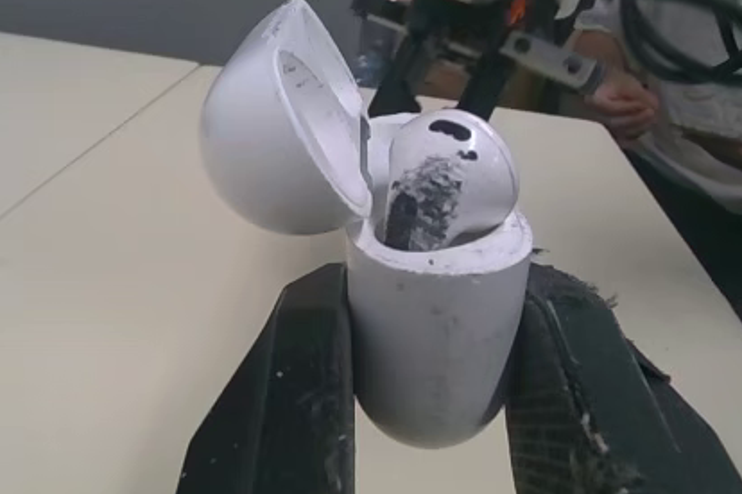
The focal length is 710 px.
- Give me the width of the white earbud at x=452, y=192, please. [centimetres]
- 1.4 centimetres
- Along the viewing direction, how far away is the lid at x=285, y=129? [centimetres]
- 7.4 centimetres
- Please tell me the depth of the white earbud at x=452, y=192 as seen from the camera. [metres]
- 0.073 metres
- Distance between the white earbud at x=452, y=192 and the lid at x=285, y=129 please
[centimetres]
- 1.9 centimetres
